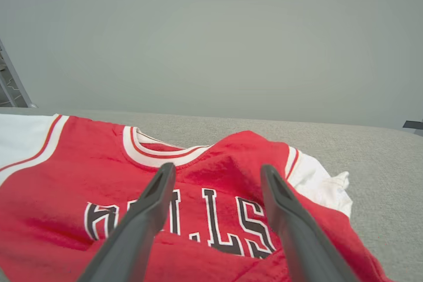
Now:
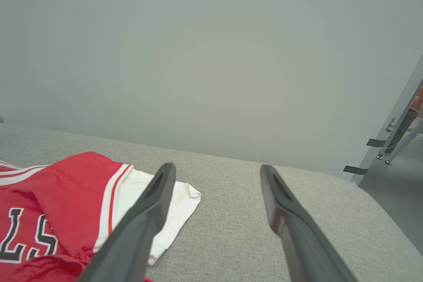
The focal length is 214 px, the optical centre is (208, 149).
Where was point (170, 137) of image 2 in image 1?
[205, 109]
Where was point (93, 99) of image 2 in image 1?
[124, 77]
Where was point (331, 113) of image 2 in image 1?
[390, 59]
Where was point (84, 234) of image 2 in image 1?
hidden
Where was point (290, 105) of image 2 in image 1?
[340, 56]
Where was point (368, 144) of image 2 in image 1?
out of view
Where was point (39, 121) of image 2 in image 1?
[75, 107]
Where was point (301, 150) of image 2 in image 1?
[353, 107]
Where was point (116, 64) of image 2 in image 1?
[142, 35]
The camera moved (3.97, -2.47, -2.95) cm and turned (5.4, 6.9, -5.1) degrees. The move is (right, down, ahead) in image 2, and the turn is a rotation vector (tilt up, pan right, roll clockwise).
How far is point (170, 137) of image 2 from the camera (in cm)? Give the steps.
Same point in image 1: (205, 109)
Lens distortion: small
With the camera's turn undone = (205, 109) rotated by (-5.4, -6.9, 5.1) degrees = (182, 128)
Disparity in x = 182 − 170 = 12 px
Pixels from centre = 182 − 208 = -26 px
Depth = (focal length × move right − pixels from centre × move ahead) ÷ disparity = (214 × 3.97 − (-26) × (-2.95)) ÷ 12 = (849.58 − 76.7) ÷ 12 = 772.88 ÷ 12 = 64.4 cm
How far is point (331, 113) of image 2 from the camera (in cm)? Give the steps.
Same point in image 1: (390, 59)
Lens distortion: too large to triangulate
Depth ≈ 54.3 cm
